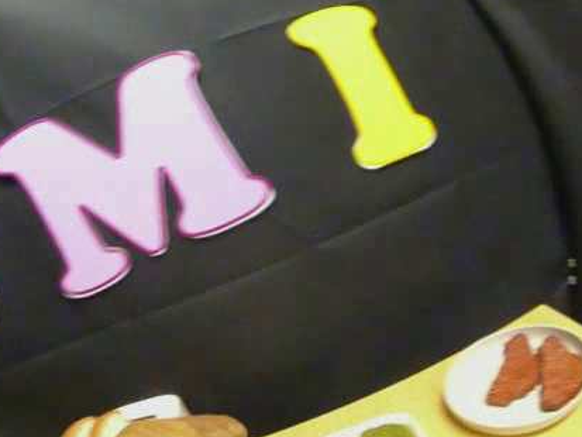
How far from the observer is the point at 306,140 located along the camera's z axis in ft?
2.328

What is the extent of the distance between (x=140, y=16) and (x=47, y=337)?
2.006ft

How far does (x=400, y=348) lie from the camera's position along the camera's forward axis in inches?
30.02

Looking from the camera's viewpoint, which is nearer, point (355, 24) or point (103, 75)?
point (103, 75)

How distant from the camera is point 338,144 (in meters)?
0.725

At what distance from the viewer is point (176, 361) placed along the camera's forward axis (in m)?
0.656

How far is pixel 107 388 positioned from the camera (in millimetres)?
628

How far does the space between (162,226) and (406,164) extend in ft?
1.389

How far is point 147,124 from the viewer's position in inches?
25.23

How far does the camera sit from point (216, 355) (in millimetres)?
672

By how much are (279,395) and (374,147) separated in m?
0.483

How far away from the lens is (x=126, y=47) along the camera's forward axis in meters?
0.634

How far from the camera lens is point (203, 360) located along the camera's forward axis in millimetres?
667

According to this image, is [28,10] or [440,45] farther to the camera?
[440,45]

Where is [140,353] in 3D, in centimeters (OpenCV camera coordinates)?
(-22.6, 23.6, 64.1)

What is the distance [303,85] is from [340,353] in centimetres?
49.1

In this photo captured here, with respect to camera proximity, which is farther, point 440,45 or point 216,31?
point 440,45

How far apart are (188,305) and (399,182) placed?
41.6 cm

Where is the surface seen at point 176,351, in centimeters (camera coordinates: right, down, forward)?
(-17.0, 23.4, 65.6)

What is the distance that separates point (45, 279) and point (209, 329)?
0.268 m

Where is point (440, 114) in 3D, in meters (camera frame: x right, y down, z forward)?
(0.286, -0.214, 0.779)
